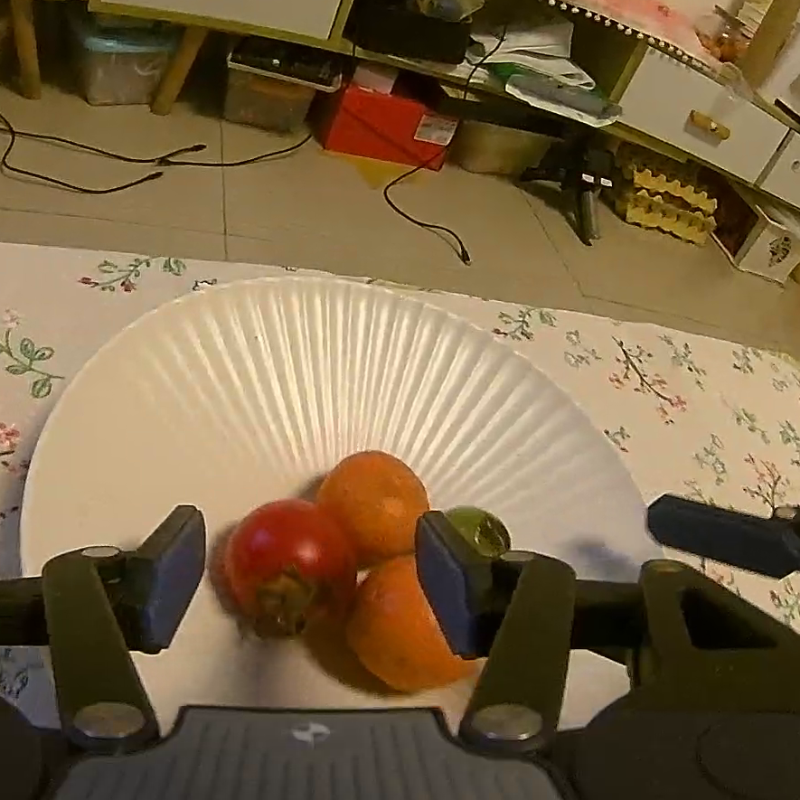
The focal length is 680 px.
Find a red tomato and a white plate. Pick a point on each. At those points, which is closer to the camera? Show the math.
Red tomato: at (287, 561), depth ≈ 17.5 cm
White plate: at (237, 390), depth ≈ 23.0 cm
Compare the depths: 17.5 < 23.0
Answer: red tomato
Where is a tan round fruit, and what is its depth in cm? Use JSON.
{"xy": [392, 630], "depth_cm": 17.3}
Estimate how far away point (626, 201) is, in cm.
126.6
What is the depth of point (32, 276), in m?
0.269
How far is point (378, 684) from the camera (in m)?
0.190
